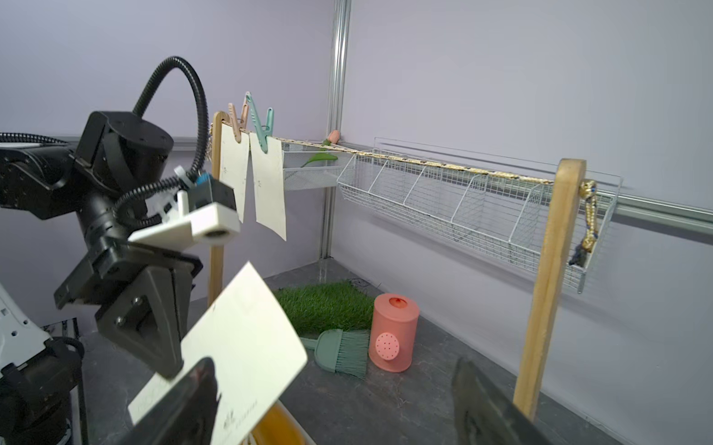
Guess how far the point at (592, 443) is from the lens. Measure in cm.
58.7 centimetres

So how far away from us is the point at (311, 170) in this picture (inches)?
32.5 inches

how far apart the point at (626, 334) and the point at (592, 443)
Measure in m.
0.187 metres

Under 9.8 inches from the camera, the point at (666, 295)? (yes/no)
no

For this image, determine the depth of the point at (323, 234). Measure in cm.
111.5 centimetres

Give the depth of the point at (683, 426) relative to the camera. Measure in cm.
54.4 centimetres

